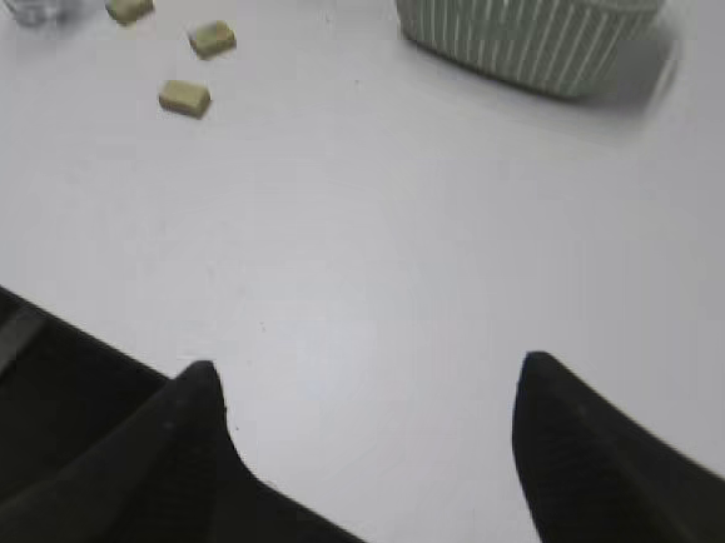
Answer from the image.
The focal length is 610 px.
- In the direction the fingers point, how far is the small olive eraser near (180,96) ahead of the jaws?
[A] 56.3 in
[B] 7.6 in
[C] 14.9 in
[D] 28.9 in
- [C]
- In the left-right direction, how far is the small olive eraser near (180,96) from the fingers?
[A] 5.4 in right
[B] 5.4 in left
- [B]
